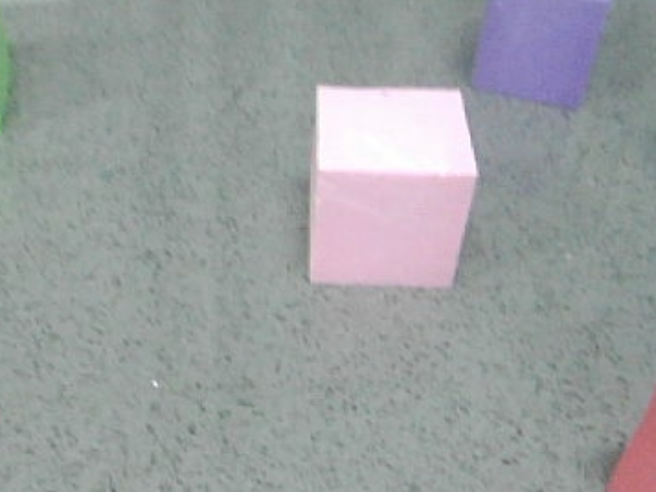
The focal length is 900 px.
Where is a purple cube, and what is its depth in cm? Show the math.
Position in the image: (542, 26)
Opposite edges: (483, 21), (598, 46)
Size in the image = sqrt((598 - 483)**2 + (46 - 21)**2) = 118 px
True size ~ 5.9 cm
Depth = focal length * true size / size in the image = 900 * 5.9 / 118 = 45.0 cm
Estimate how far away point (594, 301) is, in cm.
38.8
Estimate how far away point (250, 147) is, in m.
0.46
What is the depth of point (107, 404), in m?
0.35
